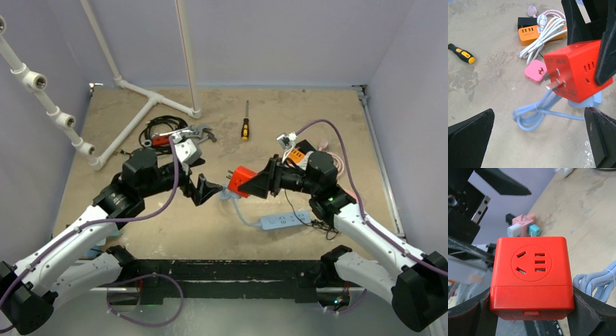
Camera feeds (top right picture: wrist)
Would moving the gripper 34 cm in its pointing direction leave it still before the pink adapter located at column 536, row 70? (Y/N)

N

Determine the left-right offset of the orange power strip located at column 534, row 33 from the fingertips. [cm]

Maybe 4.2 cm to the left.

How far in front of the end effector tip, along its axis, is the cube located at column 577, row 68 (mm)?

About 37 mm.

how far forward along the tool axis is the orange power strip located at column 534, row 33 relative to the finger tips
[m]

It's 0.366 m.

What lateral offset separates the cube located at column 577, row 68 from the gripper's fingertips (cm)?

It's 3.7 cm to the right.

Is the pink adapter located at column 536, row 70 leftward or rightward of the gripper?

That's left.

